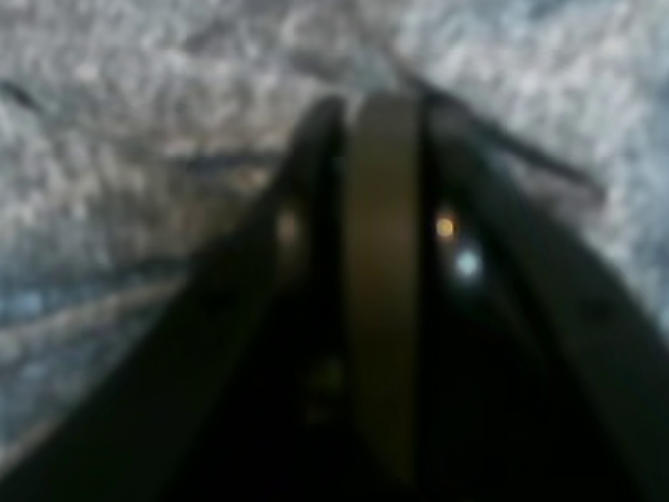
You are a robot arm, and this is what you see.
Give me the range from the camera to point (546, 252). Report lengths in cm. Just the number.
8.6
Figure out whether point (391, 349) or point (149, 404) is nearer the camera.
point (149, 404)
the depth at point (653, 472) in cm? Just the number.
6.3
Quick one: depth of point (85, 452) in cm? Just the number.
6.8
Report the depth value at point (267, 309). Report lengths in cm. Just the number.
8.2
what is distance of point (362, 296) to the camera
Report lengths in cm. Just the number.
9.5
